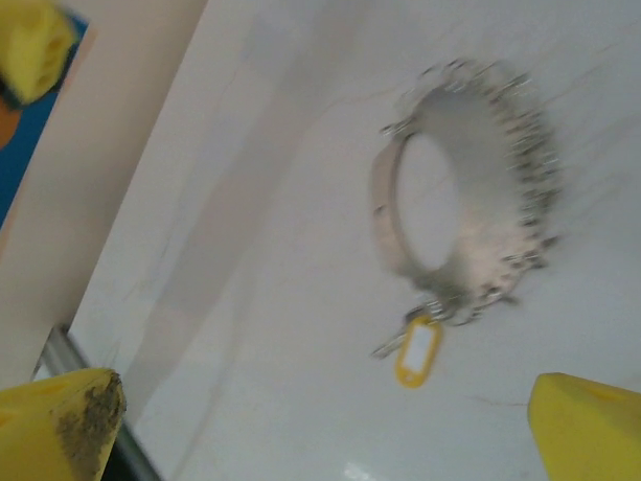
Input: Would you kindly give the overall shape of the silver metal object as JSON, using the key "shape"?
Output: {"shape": "ring"}
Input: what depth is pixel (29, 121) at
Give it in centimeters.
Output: approximately 62.1 centimetres
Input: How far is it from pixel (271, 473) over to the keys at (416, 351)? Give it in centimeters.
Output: approximately 15.8 centimetres
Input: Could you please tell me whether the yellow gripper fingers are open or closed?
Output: The gripper fingers are open, with a wide gap between them.
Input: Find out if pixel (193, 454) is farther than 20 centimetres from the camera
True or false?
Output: true
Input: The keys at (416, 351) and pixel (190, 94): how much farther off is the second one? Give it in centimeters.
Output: approximately 35.5 centimetres
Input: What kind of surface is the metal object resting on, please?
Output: A smooth, pale, glossy surface
